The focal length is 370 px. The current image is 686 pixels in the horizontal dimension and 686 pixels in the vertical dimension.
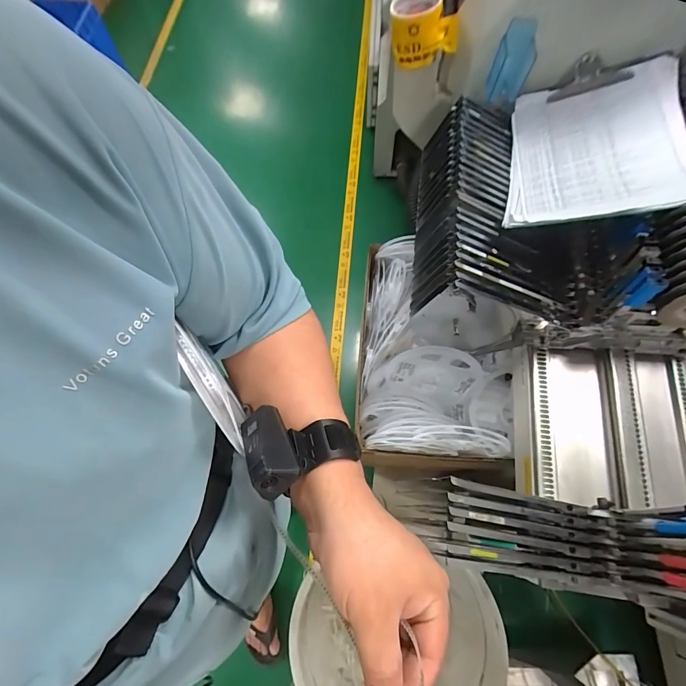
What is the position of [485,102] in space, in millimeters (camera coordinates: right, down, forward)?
(251, -423, 680)

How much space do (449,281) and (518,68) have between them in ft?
1.266

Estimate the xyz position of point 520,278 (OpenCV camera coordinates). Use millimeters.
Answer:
(275, -98, 586)

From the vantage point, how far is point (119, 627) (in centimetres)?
23.3

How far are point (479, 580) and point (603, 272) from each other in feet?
2.198

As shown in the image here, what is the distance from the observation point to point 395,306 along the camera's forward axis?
86.0 centimetres

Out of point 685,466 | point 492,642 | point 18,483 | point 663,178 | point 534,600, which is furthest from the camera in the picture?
point 534,600

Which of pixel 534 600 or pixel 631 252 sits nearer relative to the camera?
pixel 631 252

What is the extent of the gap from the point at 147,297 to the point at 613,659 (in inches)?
58.84

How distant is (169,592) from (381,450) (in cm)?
51.3

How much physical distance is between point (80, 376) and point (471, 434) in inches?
23.35

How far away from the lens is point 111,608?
0.745ft

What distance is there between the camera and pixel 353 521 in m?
0.244

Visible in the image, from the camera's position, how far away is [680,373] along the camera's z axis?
2.079 ft

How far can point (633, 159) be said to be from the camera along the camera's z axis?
0.556 m

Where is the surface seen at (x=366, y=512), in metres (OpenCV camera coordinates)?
(0.016, 0.116, 0.250)

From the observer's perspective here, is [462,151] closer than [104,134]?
No

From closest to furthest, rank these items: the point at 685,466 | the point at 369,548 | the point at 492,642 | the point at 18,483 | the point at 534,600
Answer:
the point at 18,483 → the point at 369,548 → the point at 685,466 → the point at 492,642 → the point at 534,600

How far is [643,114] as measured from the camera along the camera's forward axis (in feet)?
1.897

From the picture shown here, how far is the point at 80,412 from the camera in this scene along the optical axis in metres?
0.189

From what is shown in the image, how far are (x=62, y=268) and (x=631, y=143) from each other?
0.730 meters

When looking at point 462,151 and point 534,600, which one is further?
point 534,600

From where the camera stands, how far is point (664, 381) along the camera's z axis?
0.630 meters
